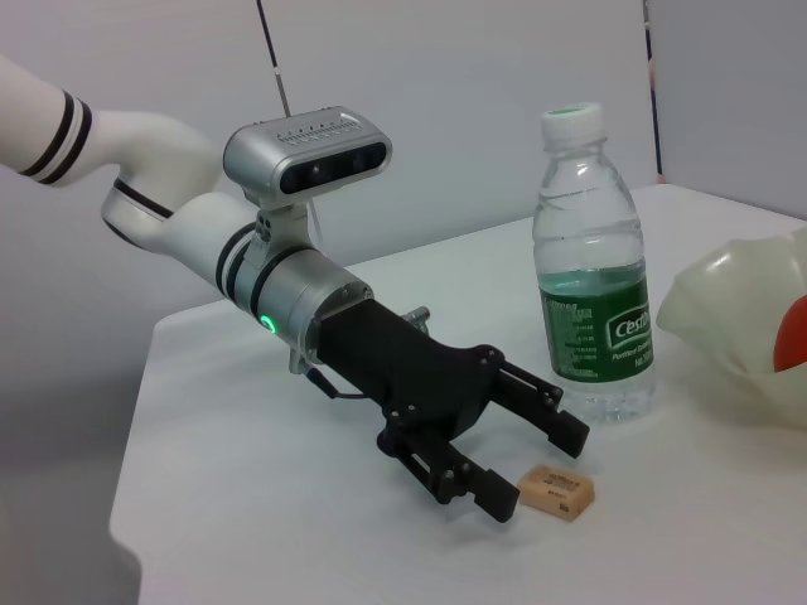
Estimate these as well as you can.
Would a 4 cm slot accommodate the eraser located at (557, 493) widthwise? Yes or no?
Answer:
Yes.
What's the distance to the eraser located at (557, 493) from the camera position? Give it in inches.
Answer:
14.8
